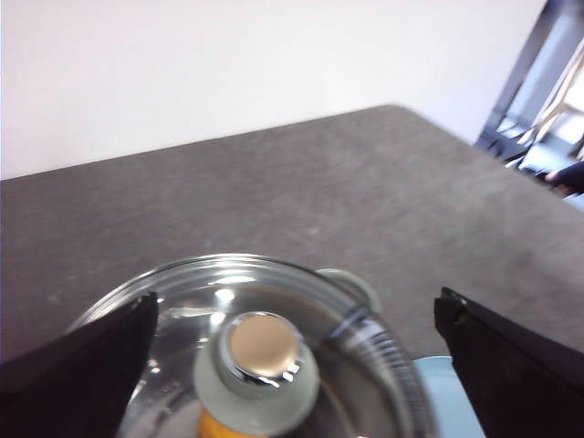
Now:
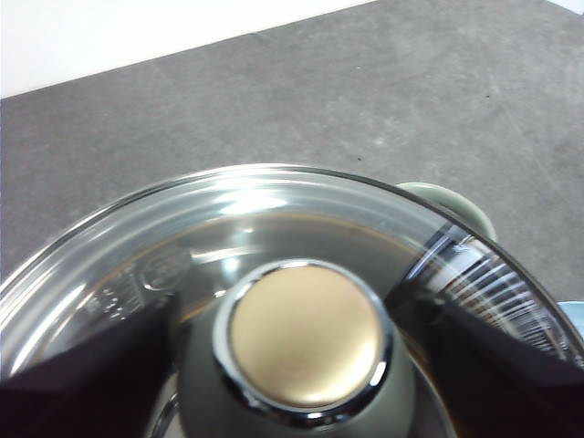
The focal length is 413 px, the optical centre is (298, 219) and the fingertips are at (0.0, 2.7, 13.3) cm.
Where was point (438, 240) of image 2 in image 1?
[351, 314]
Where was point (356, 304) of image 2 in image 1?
[288, 335]
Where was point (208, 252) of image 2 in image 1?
[197, 310]
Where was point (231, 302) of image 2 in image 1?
[228, 329]
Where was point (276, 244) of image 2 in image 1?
[244, 305]
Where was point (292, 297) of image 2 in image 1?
[257, 330]
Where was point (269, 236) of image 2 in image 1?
[239, 300]
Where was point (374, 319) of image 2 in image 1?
[296, 343]
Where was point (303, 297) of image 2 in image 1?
[262, 331]
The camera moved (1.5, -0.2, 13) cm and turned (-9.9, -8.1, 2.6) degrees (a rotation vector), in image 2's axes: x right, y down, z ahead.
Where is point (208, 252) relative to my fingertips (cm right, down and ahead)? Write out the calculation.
In image 1: (197, 310)
Lens distortion: small
With the camera's turn undone = (197, 310) rotated by (9.9, 8.1, -2.6) degrees = (261, 239)
Disparity in x = 261 - 208 = 53 px
Pixels from centre = 261 - 298 = -37 px
Depth = (focal length · move right - pixels from centre · move ahead) / disparity = (413 · 1.5 - (-37) · 13) / 53 = (619.5 - (-481)) / 53 = 1100.5 / 53 = 20.8 cm
Right of the camera = (x - centre x) · depth / focal length = (208 - 298) · 20.8 / 413 = -4.5 cm
Down from the camera = (y - centre y) · depth / focal length = (252 - 219) · 20.8 / 413 = 1.7 cm
From the fingertips = (right, down, depth) - fingertips = (-4.5, 1.7, 20.8) - (0.0, 2.7, 13.3) = (-4.5, -1.0, 7.5) cm
Between the fingers? no
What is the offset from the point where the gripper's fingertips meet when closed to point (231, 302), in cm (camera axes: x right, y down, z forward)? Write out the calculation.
In image 1: (228, 329)
Lens distortion: small
With the camera's turn undone = (228, 329) rotated by (9.9, 8.1, -2.6) degrees = (292, 256)
Disparity in x = 292 - 231 = 61 px
Pixels from centre = 292 - 298 = -6 px
Depth = (focal length · move right - pixels from centre · move ahead) / disparity = (413 · 1.5 - (-6) · 13) / 61 = (619.5 - (-78)) / 61 = 697.5 / 61 = 11.4 cm
Right of the camera = (x - centre x) · depth / focal length = (231 - 298) · 11.4 / 413 = -1.8 cm
Down from the camera = (y - centre y) · depth / focal length = (302 - 219) · 11.4 / 413 = 2.3 cm
From the fingertips = (right, down, depth) - fingertips = (-1.8, 2.3, 11.4) - (0.0, 2.7, 13.3) = (-1.8, -0.4, -1.9) cm
Between the fingers? maybe
